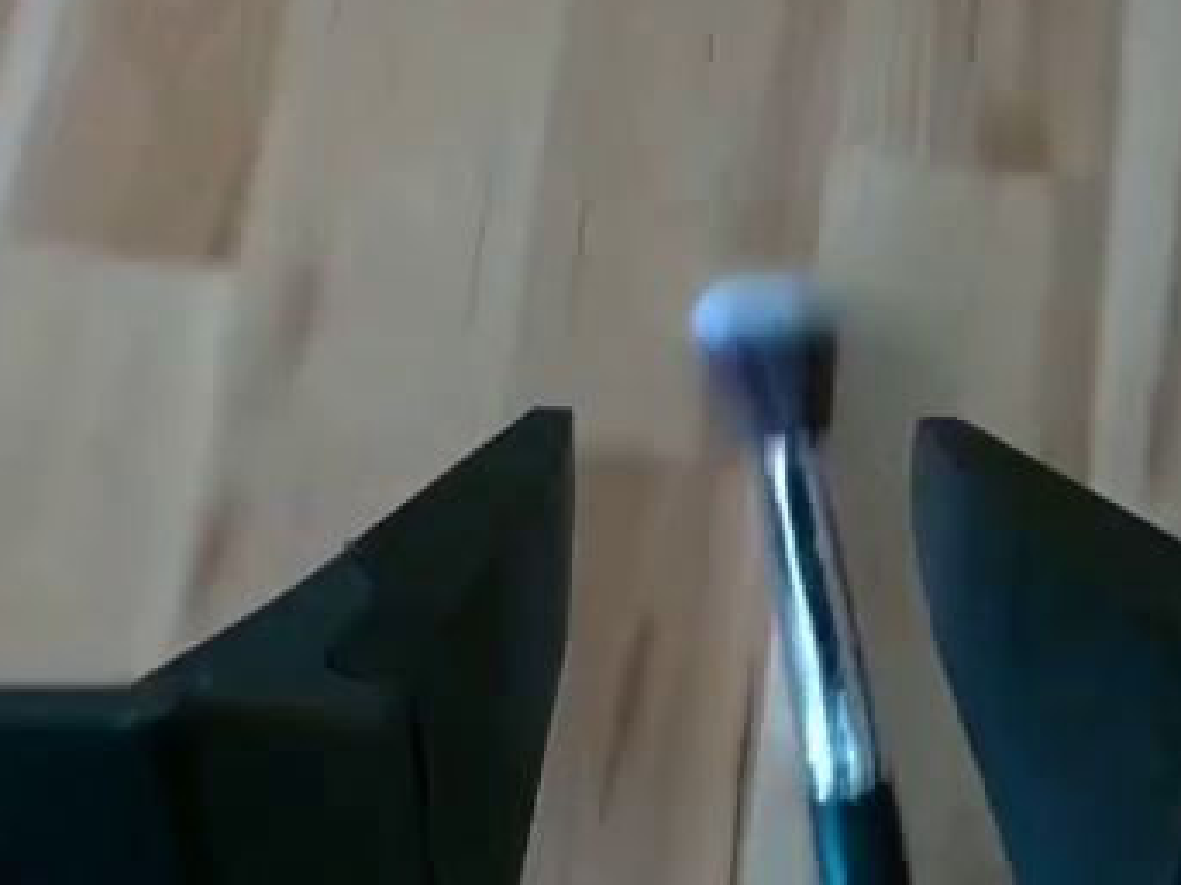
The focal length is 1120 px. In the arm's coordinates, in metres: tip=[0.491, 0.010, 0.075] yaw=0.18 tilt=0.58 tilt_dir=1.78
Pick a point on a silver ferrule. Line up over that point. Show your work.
Silver ferrule: at (817, 631)
Spot straight below the gripper: (743, 498)
Error right in the image ≈ 0.010 m
Error up in the image ≈ -0.018 m
Image right, in the arm's axes = (cos(yaw), sin(yaw)) = (cos(0.18), sin(0.18)) = (0.984, 0.179)
Image up, in the arm's axes = (-sin(yaw), cos(yaw)) = (-0.179, 0.984)
Move = error right · image right + error up · image up = 0.010 · (0.984, 0.179) + (-0.018) · (-0.179, 0.984) = (0.013, -0.016) m
Goal = tip + move = (0.491, 0.010) + (0.013, -0.016) = (0.504, -0.006) m
Distance to move = √(0.013² + (-0.016)²) = 0.021 m
Lined up to begin with (within 0.02 m)? 0.021 ≥ 0.02, so no
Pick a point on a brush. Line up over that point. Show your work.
Brush: at (766, 321)
Spot straight below the gripper: (743, 498)
Error right in the image ≈ 0.003 m
Error up in the image ≈ 0.025 m
Image right, in the arm's axes = (cos(yaw), sin(yaw)) = (cos(0.18), sin(0.18)) = (0.984, 0.179)
Image up, in the arm's axes = (-sin(yaw), cos(yaw)) = (-0.179, 0.984)
Move = error right · image right + error up · image up = 0.003 · (0.984, 0.179) + 0.025 · (-0.179, 0.984) = (-0.002, 0.025) m
Goal = tip + move = (0.491, 0.010) + (-0.002, 0.025) = (0.489, 0.035) m
Distance to move = √((-0.002)² + 0.025²) = 0.025 m
Lined up to begin with (within 0.02 m)? 0.025 ≥ 0.02, so no
